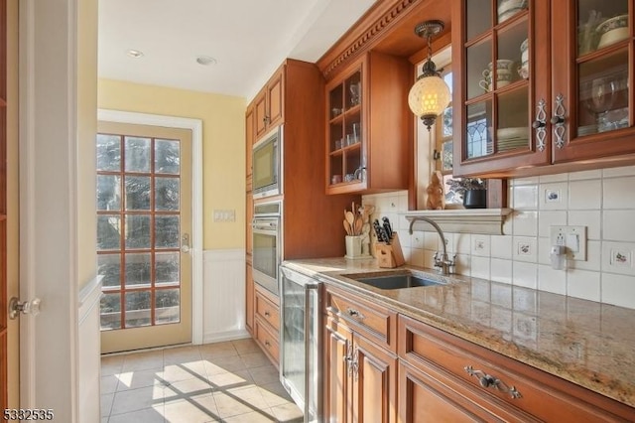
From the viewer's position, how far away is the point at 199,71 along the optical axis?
9.75 feet

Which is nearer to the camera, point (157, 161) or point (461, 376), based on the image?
point (461, 376)

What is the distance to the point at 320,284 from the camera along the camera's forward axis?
189 centimetres

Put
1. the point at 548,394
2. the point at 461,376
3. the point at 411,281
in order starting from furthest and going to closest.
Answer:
1. the point at 411,281
2. the point at 461,376
3. the point at 548,394

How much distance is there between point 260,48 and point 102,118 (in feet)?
5.37

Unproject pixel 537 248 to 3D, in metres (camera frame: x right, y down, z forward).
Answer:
(0.92, 0.16, 1.43)

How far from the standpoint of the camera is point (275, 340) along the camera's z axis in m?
2.63

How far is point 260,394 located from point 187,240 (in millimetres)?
1647

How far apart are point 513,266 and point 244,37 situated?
2186 mm

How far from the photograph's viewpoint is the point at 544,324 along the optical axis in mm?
1004

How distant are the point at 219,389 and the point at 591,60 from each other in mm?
2693

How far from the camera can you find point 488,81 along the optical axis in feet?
4.32

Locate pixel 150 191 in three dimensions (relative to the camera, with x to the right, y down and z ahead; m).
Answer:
(-1.58, -0.19, 3.24)

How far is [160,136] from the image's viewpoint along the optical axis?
3.27 m

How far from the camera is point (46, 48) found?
3.94 ft

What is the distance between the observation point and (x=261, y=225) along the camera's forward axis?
2.88 meters

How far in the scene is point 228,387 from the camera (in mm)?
2473

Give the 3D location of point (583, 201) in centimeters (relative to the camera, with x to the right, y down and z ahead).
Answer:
(99, -4, 128)

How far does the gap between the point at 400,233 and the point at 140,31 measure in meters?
2.21

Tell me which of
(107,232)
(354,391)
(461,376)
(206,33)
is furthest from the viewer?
(107,232)

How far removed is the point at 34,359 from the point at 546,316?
1.72 meters

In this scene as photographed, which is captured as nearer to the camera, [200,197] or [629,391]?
[629,391]

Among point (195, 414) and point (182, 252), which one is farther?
point (182, 252)
